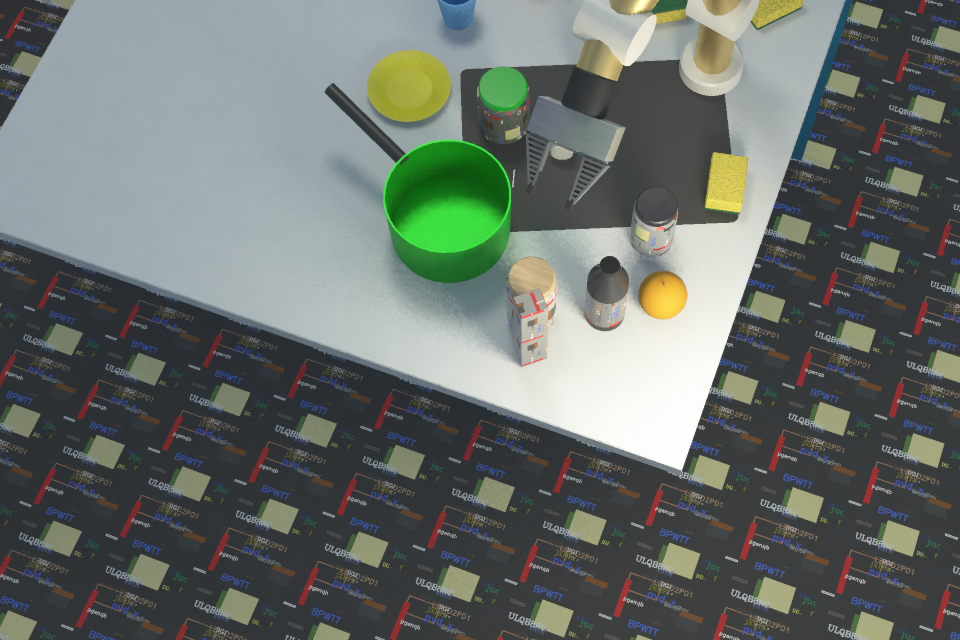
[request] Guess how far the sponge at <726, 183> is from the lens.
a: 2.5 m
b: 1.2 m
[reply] a
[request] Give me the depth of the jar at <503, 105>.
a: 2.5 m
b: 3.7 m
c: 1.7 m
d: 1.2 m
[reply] a
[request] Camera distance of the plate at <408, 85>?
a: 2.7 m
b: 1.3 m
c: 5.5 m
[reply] a
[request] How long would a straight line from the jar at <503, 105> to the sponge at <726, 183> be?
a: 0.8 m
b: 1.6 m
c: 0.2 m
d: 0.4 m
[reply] d
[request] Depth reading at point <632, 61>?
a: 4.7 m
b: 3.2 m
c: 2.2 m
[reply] c
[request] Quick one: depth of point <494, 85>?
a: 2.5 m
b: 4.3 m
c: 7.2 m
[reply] a
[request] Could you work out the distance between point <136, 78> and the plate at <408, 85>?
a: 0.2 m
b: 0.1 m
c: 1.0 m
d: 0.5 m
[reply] d
